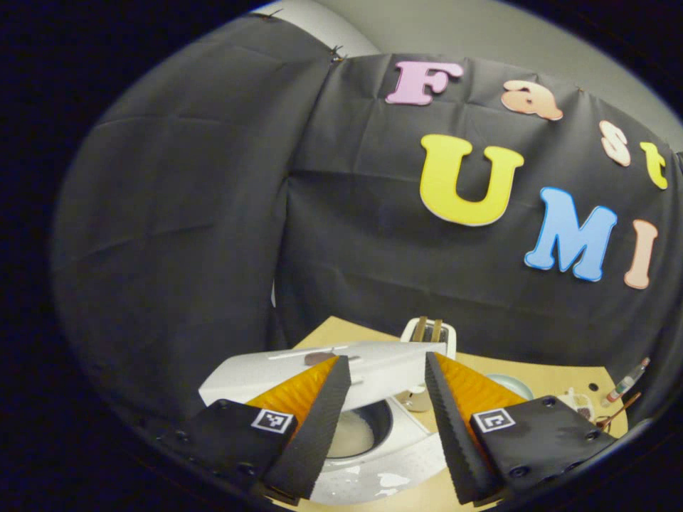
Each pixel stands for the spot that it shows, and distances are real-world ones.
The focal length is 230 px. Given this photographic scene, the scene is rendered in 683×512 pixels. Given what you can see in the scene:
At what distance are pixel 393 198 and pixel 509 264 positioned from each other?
472 mm

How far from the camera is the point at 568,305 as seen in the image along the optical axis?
1.589ft

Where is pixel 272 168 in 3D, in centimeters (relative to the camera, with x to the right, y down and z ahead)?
(-27.9, -37.2, 78.6)

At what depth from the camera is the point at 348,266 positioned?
851 mm

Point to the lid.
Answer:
[380,366]

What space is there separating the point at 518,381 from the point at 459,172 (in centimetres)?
79.6

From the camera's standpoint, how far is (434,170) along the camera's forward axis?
65.3 centimetres

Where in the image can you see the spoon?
[606, 422]

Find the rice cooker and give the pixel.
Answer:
(384, 441)

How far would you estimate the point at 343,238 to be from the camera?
2.747 feet

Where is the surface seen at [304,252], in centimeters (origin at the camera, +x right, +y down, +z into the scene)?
(-15.4, -1.5, 92.0)

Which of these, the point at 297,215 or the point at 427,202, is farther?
the point at 297,215

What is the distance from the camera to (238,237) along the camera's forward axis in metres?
0.773

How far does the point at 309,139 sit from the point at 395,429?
1036 mm

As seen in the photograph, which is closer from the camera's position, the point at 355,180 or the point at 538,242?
the point at 538,242

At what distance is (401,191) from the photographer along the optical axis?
71.7 cm

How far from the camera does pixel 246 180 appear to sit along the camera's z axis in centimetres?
72.8

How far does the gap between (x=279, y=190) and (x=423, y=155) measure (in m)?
0.567

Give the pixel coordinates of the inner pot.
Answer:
(356, 434)

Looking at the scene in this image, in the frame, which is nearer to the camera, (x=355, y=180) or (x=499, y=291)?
(x=499, y=291)

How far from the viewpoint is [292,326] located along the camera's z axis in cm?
104.7
